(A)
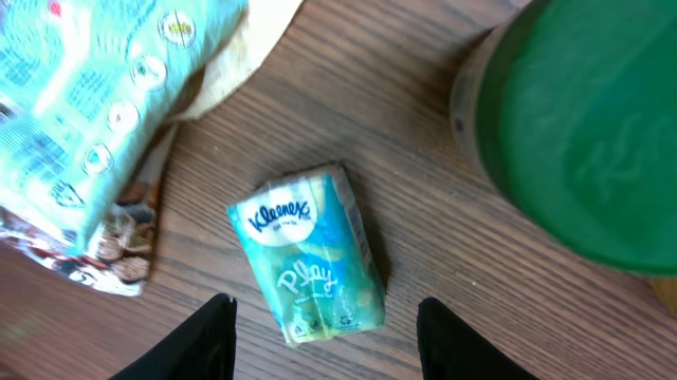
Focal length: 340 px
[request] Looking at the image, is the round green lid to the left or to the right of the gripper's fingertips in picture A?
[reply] Right
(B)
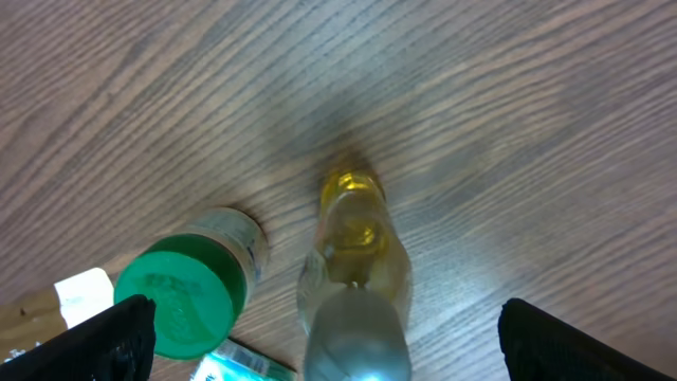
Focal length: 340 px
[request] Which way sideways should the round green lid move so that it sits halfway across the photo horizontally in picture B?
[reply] Right
